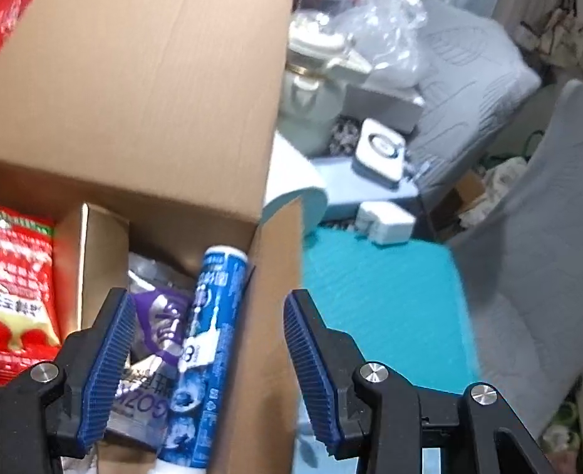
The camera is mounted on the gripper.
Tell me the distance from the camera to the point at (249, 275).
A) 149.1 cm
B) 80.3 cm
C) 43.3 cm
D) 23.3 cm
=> D)
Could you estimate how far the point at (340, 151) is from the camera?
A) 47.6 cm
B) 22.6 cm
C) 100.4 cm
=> A)
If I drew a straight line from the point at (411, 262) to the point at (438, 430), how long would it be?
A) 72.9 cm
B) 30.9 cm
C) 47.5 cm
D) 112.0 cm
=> B)
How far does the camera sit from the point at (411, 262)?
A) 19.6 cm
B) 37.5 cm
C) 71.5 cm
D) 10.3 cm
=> B)
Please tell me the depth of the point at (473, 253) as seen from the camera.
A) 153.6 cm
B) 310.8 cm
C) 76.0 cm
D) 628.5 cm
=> C)
